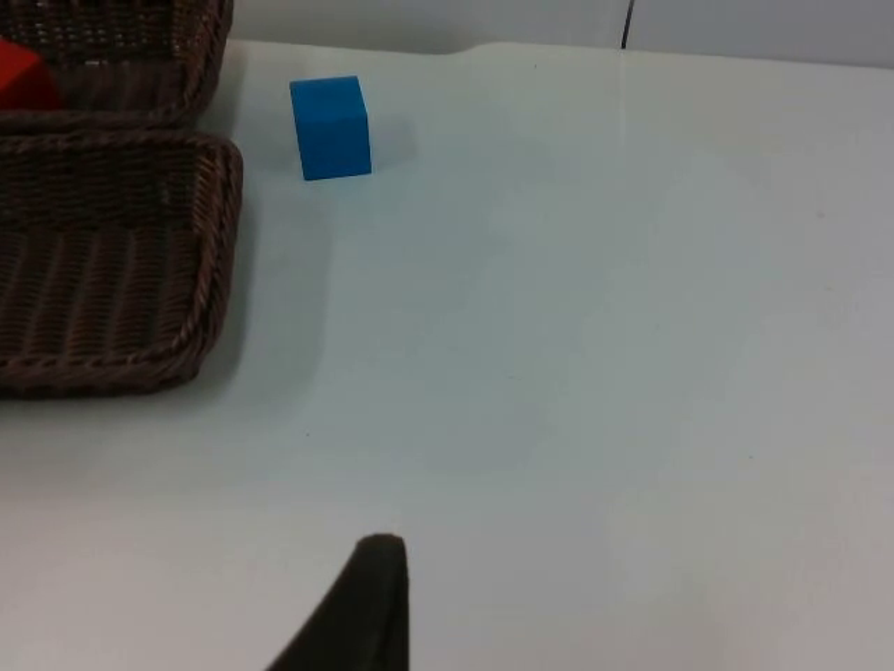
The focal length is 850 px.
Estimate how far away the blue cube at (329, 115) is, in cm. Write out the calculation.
Physical size ≈ 6.8 cm
Opposite edges: (325, 78), (338, 176)
Size in the image = √((338 - 325)² + (176 - 78)²) = 99 px
Distance = focal length × physical size / size in the image = 850 × 6.8 / 99 = 58.4 cm
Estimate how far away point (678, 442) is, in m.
0.467
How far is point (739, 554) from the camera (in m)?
0.424
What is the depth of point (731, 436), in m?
0.471
